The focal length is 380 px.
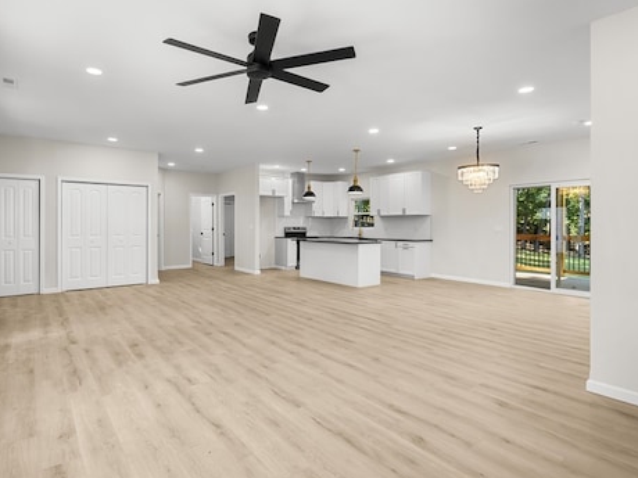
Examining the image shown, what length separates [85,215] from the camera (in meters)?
6.69

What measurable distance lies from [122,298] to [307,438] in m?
5.00

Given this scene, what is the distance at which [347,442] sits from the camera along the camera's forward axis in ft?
7.21

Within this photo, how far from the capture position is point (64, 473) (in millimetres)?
1789

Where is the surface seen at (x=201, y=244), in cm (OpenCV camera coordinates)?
(-382, 17, 1189)

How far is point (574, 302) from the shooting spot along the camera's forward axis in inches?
258

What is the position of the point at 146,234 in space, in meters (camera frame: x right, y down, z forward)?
(-3.58, -0.09, 7.48)

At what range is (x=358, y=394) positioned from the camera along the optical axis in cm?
283

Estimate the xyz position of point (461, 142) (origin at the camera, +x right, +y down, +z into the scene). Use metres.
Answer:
(2.56, -1.80, 7.24)

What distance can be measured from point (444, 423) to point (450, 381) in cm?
70

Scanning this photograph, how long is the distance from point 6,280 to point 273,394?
594 centimetres

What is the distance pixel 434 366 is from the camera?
346cm

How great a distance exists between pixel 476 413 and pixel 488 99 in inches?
146

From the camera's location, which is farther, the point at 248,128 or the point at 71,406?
the point at 248,128

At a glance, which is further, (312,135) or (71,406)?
(312,135)

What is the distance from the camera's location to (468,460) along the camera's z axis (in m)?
2.11

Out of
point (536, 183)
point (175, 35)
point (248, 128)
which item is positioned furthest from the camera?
point (536, 183)

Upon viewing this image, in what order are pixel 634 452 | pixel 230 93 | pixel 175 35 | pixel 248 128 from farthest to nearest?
pixel 248 128 → pixel 230 93 → pixel 175 35 → pixel 634 452

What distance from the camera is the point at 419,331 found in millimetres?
4547

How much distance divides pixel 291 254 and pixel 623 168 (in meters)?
8.20

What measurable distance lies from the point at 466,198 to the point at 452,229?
0.73m

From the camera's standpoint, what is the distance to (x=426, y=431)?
2366 mm

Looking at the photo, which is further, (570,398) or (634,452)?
(570,398)
